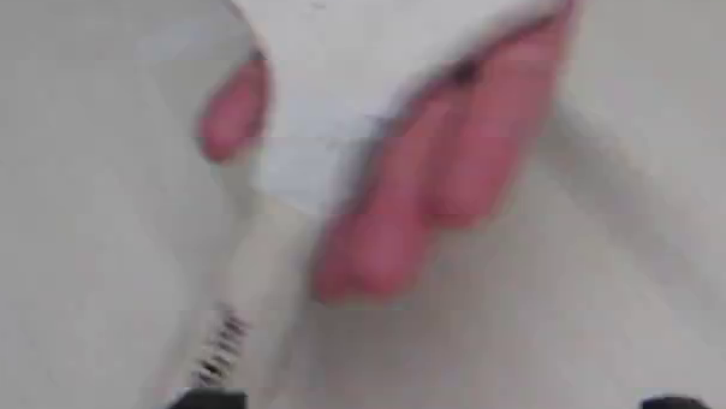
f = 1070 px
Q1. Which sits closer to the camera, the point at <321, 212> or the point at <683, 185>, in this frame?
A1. point at <321, 212>

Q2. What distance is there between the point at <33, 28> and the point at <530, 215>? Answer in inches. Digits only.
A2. 8.8

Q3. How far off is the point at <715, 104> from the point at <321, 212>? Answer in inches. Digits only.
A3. 9.6

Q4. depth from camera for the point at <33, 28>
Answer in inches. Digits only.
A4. 17.8

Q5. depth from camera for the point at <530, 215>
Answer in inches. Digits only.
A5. 14.6

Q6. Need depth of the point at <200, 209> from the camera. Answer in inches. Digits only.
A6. 15.1

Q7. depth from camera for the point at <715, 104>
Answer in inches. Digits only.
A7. 15.7

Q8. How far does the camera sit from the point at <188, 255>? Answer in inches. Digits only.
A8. 14.6

